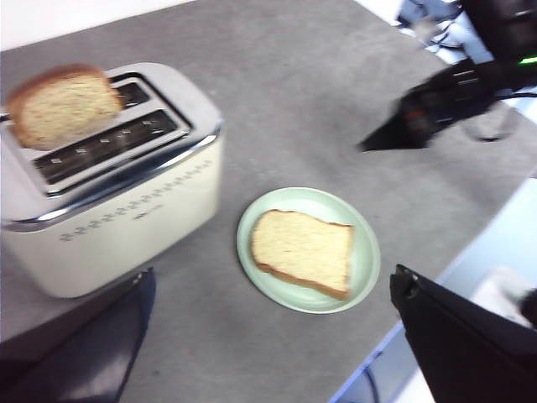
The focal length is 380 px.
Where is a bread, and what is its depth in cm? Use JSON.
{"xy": [303, 251], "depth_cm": 54.1}
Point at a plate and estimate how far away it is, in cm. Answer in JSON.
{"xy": [365, 253], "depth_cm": 57.4}
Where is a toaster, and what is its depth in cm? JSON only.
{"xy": [125, 219], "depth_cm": 39.7}
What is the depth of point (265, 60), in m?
0.814
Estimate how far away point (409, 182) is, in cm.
67.8
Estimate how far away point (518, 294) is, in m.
0.591
